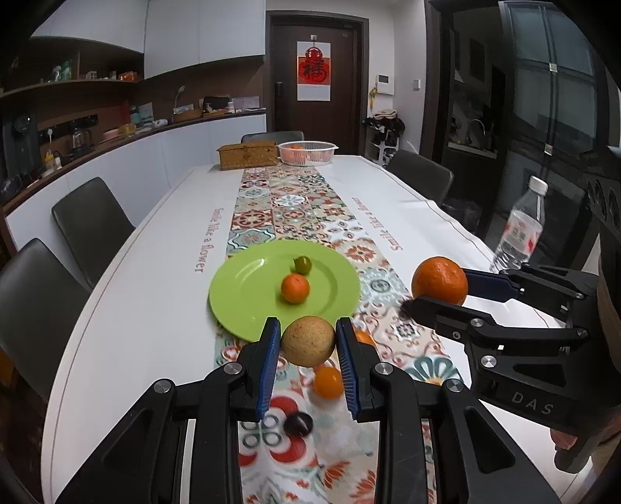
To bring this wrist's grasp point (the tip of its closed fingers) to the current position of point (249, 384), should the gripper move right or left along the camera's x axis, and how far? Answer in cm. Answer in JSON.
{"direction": "left", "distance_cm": 2.0}

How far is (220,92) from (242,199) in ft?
5.690

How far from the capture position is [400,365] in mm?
253

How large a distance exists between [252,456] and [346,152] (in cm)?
263.1

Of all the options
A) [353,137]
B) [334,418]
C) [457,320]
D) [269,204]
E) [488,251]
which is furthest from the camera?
[353,137]

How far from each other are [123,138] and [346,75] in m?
2.119

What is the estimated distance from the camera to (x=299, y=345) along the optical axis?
4.18 inches

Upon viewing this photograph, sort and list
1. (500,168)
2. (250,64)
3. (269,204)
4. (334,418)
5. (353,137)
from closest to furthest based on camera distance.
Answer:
1. (334,418)
2. (269,204)
3. (500,168)
4. (250,64)
5. (353,137)

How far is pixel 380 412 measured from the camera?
2.50 inches

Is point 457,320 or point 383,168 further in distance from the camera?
point 383,168

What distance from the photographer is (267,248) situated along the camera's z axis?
0.418 meters

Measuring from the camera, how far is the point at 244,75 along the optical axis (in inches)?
61.27

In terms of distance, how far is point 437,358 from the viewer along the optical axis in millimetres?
255

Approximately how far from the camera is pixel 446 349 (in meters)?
0.264

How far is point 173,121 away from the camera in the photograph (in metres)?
1.580

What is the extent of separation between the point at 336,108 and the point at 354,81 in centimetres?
37.3

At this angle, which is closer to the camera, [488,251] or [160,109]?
[488,251]

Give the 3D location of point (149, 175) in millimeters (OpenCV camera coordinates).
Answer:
(-1134, -630, 1347)

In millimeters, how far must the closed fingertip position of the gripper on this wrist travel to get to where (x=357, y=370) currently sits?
55

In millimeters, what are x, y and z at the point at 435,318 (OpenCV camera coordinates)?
(73, 31, 120)

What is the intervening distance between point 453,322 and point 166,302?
15.03 inches

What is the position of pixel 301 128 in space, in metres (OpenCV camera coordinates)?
(-0.062, -1.367, 2.142)

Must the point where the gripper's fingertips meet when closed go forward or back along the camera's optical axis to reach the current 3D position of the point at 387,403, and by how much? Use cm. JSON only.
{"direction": "back", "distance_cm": 7.0}

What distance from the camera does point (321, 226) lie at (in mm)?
519

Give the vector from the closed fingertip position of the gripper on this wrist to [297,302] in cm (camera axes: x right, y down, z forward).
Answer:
(-1.5, 2.0, 20.0)

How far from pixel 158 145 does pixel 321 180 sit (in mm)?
1561

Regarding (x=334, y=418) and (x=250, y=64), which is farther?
(x=250, y=64)
